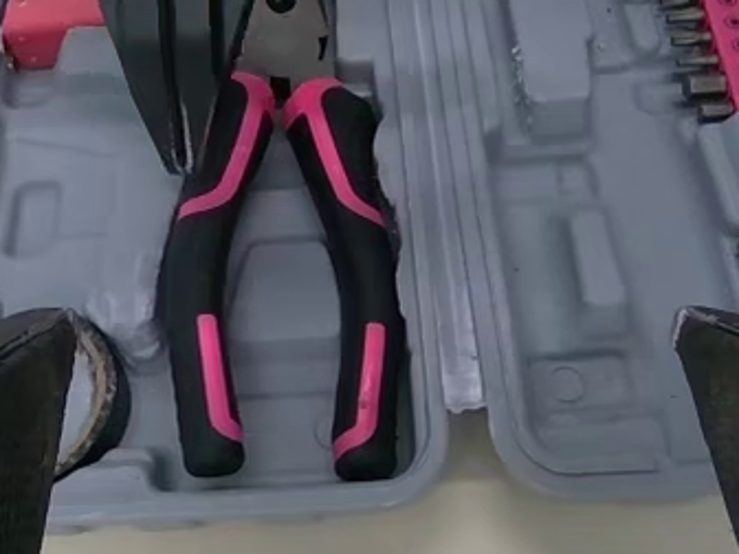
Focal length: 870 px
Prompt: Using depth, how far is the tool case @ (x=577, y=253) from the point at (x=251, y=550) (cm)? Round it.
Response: 10 centimetres

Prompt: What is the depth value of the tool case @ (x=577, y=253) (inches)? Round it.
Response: 8 inches

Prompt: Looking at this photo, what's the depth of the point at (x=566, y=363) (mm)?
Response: 189 millimetres

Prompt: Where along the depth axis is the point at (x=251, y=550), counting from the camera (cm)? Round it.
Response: 18 centimetres

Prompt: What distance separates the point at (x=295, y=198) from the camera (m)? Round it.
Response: 0.22 metres

